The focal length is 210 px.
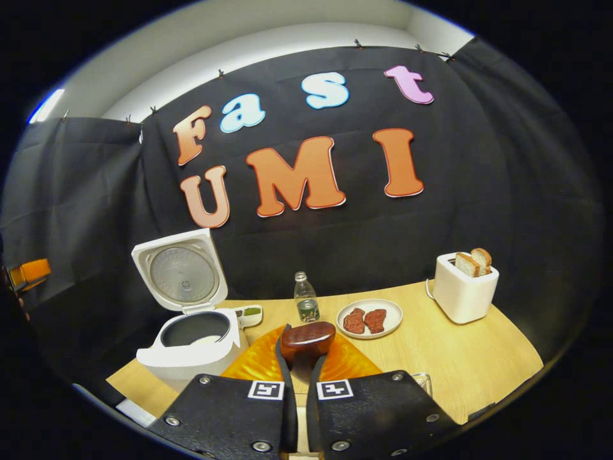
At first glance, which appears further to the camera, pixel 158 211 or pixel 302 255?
pixel 158 211

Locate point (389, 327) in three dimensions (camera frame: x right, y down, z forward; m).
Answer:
(0.228, 0.295, 0.464)

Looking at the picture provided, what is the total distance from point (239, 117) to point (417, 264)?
3.426 feet

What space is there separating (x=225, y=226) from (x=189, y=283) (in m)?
0.444

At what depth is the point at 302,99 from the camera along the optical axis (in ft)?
2.274

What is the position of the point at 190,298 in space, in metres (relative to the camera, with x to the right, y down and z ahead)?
(-0.315, 0.212, 0.467)

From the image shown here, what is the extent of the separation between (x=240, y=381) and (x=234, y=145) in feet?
3.001

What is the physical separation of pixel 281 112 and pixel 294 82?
0.644 feet

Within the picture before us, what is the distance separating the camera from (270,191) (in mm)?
788

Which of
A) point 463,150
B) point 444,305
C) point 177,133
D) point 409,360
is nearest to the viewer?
point 409,360

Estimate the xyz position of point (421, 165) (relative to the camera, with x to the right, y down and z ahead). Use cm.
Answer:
(44.7, -28.5, 67.0)

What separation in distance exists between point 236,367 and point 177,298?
516 mm

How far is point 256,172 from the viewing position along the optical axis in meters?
0.781

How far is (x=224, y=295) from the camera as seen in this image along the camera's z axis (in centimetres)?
49.6

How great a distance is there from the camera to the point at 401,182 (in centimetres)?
69.9

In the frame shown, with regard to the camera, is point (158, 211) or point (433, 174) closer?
point (433, 174)

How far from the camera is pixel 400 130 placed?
657 millimetres

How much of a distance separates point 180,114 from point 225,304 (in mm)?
1153

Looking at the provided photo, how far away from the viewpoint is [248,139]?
2.510ft

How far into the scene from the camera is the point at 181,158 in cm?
84.1

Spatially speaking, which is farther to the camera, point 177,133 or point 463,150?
point 177,133

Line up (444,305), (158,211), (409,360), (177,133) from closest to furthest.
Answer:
(409,360) → (444,305) → (177,133) → (158,211)

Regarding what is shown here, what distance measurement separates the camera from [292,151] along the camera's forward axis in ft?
2.440
